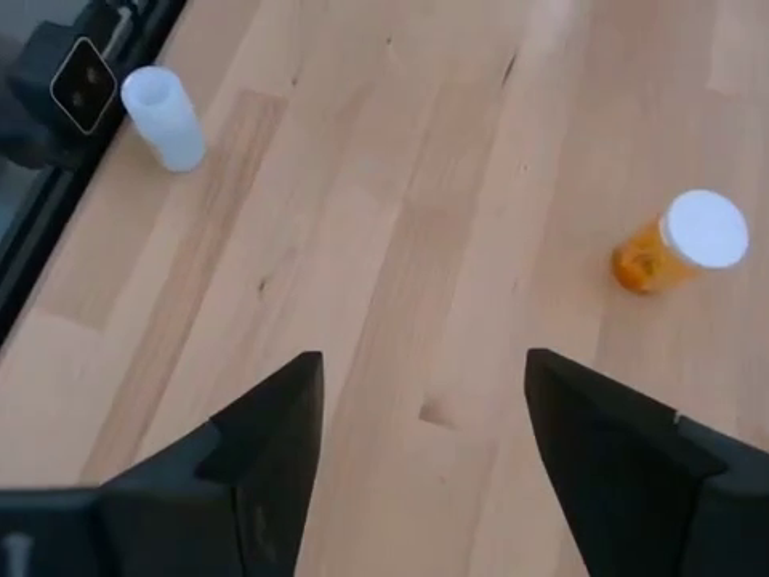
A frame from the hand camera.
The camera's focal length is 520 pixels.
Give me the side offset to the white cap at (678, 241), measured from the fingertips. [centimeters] 14.7 centimeters right.
